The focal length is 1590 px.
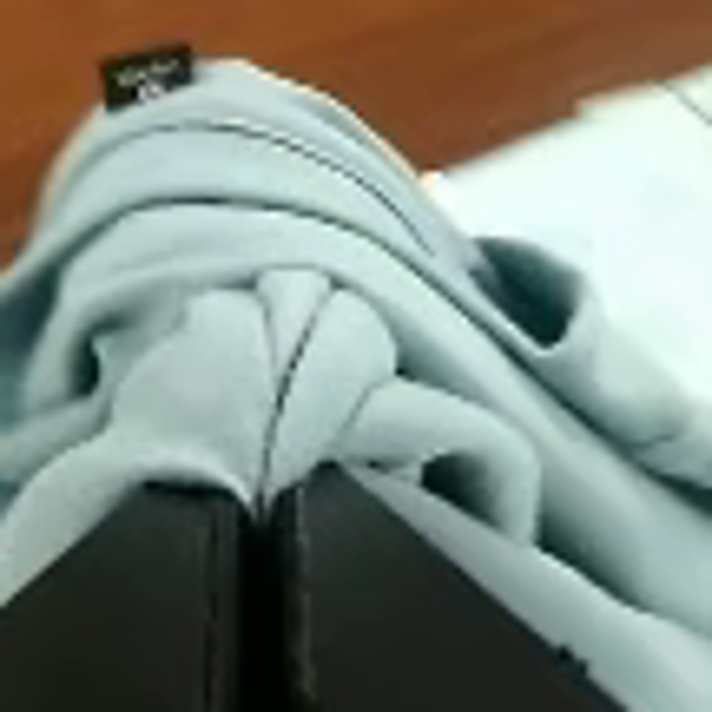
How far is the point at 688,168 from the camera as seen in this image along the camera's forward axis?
98.4 cm

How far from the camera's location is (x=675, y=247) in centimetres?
94.1

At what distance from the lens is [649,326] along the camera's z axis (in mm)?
900

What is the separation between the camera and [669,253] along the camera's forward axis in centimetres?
93.7

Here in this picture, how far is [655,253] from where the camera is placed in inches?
36.83

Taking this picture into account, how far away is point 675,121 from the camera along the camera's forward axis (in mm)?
1006

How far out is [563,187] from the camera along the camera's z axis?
951 millimetres

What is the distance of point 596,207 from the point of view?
3.107ft
